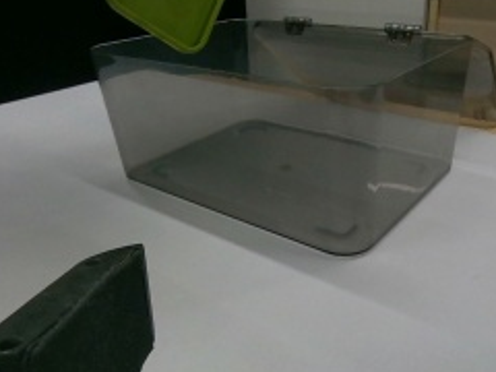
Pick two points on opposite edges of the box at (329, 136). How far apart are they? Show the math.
Physical size ≈ 25.0 cm
Edge pixels: (116, 136), (455, 136)
Size in the image = 455 - 116 = 339 px
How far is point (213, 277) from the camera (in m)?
0.249
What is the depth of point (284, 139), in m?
0.243
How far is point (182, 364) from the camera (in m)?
0.197
